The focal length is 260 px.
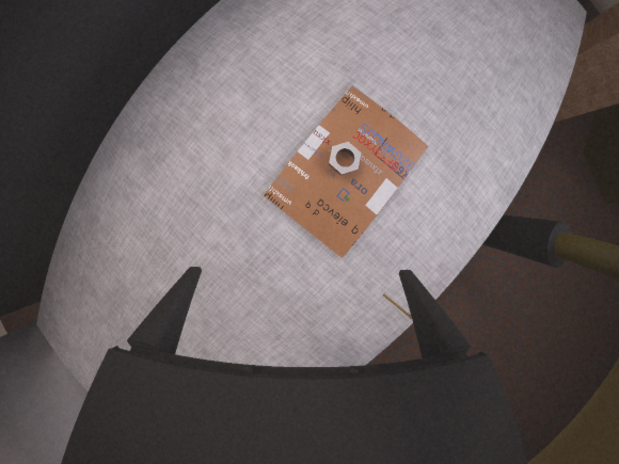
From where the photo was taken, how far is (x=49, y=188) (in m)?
0.391

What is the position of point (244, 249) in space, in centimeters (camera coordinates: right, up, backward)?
(-9.6, -2.6, -37.5)

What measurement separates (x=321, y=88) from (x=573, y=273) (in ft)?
7.629

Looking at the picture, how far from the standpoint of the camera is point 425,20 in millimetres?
314

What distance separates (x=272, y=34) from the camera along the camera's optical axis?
12.99 inches

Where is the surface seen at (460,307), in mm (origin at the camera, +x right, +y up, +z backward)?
(899, -454, -1313)

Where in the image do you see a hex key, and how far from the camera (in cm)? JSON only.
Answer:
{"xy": [397, 305], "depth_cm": 37.2}

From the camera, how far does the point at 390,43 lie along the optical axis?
32.5 centimetres

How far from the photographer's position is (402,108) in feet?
1.112

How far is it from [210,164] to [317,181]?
164 millimetres

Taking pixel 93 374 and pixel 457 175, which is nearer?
pixel 457 175

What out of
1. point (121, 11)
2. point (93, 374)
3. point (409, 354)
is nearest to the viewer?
point (121, 11)

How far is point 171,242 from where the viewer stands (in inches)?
14.92

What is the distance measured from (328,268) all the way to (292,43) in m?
0.357

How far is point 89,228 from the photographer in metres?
0.385

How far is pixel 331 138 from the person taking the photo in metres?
0.338

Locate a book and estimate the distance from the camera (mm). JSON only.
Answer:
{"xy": [353, 193], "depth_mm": 347}

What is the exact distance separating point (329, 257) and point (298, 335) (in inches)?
5.38

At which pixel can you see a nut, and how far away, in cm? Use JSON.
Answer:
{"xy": [349, 150], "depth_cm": 32.7}

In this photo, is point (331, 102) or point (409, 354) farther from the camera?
point (409, 354)
